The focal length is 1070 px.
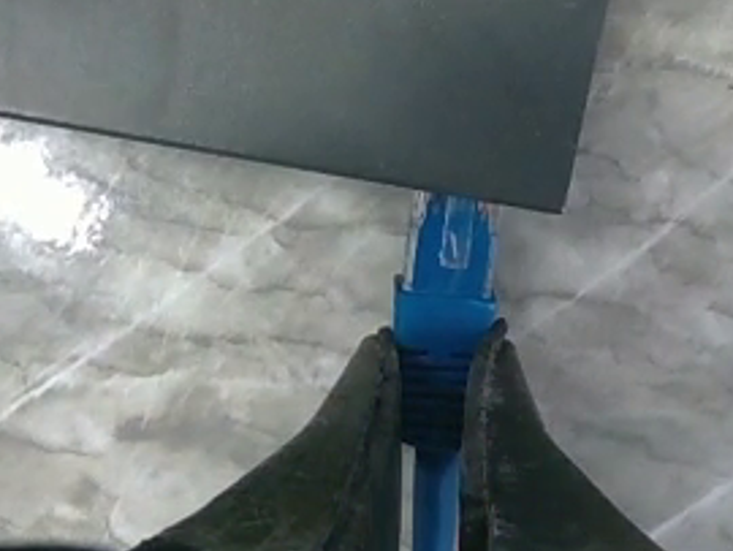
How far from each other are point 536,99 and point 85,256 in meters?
0.069

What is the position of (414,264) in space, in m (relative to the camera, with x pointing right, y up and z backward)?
(0.006, 0.001, -0.137)

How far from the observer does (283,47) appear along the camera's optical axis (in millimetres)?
124

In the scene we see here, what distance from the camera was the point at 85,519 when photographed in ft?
0.536

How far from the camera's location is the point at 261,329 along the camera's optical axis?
15.6cm

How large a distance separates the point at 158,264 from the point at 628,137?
0.069 metres

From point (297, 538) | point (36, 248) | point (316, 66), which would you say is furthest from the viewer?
point (36, 248)

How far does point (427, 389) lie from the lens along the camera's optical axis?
11.9cm

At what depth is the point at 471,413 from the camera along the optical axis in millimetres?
112

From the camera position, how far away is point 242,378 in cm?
15.8

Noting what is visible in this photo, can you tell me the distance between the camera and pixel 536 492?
0.292ft

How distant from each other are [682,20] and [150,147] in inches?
2.98

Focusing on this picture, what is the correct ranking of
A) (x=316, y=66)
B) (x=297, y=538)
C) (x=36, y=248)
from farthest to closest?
(x=36, y=248)
(x=316, y=66)
(x=297, y=538)

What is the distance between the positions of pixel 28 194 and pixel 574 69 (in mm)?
77

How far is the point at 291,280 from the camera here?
0.505ft

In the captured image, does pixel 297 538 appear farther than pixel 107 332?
No

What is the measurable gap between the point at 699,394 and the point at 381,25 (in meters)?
0.076

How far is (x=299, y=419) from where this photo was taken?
0.522 ft

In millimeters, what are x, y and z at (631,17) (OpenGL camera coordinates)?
(37, 36, -144)

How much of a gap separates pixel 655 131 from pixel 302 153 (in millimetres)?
53

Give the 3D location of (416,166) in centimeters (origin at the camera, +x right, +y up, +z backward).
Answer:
(0.6, 1.3, -12.5)

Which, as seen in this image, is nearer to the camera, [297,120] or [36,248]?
[297,120]

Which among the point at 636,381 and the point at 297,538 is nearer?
the point at 297,538
